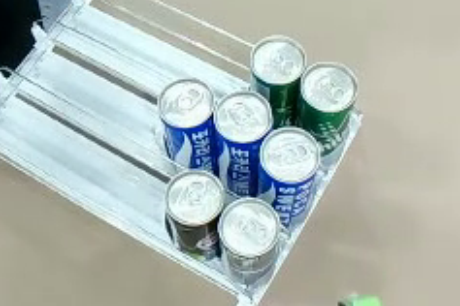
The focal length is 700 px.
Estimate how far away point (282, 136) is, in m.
0.589
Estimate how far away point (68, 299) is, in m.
0.684
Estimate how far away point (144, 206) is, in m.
0.718
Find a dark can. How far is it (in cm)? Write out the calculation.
Pixel: (195, 190)
Edge pixels: (167, 214), (220, 214)
Apparent span = 220 - 167 = 53 px
True span ≈ 4.5 cm
Depth = focal length * true span / apparent span = 700 * 4.5 / 53 = 59.4 cm
